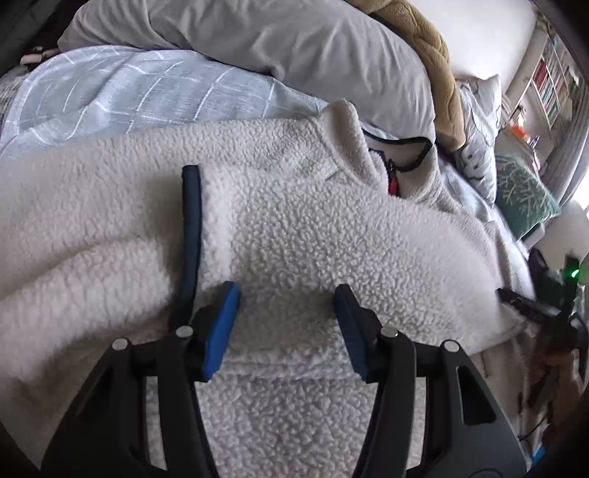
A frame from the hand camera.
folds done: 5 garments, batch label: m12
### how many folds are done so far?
5 garments have been folded so far.

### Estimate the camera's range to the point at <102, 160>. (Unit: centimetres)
12cm

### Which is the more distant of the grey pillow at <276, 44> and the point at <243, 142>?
the grey pillow at <276, 44>

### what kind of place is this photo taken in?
a bedroom, on a bed

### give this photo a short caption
a cream fleece garment with dark trim is laid out in front of black gripper jaws.

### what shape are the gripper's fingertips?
long and tapered

